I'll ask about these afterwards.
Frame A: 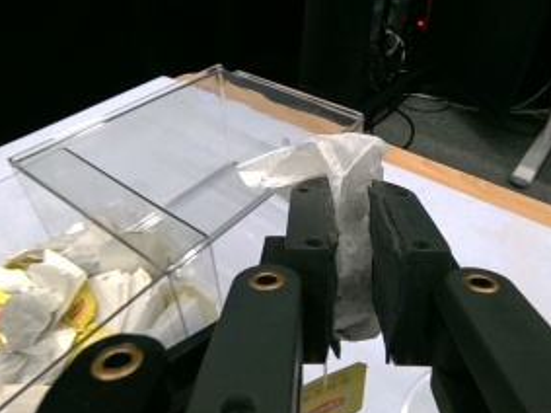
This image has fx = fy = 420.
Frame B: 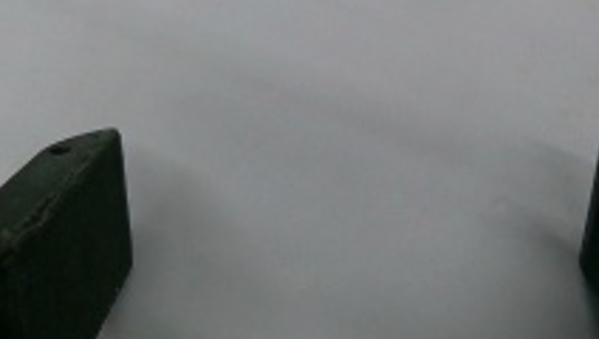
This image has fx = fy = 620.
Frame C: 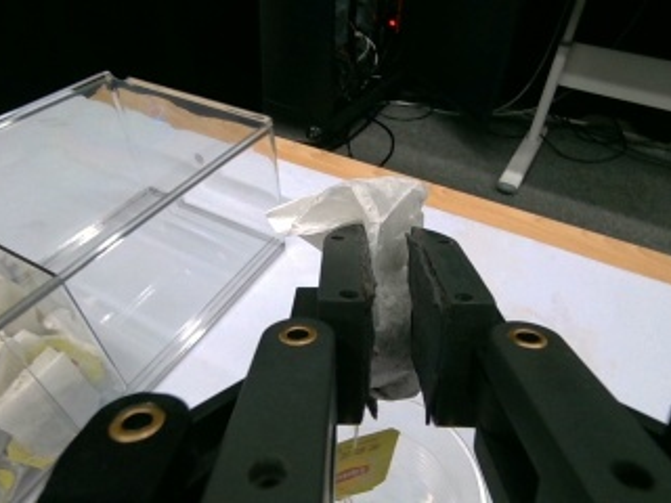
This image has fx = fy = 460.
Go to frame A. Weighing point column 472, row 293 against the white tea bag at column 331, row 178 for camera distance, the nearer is point column 472, row 293.
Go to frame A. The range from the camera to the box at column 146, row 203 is 25.5 cm.
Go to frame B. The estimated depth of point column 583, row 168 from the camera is 11.1 cm.
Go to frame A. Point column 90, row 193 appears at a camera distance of 26.0 cm.
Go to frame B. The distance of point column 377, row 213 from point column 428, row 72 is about 3.2 cm.
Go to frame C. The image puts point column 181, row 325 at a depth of 28.6 cm.
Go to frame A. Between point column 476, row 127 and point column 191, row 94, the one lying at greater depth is point column 476, row 127.
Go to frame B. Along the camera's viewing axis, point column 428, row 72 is 12.0 cm out.
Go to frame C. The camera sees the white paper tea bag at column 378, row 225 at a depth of 10.7 cm.
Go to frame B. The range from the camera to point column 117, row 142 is 8.6 cm.
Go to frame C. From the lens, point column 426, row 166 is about 164.3 cm away.
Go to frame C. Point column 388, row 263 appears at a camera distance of 10.8 cm.
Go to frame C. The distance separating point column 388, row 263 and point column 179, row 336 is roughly 21.7 cm.
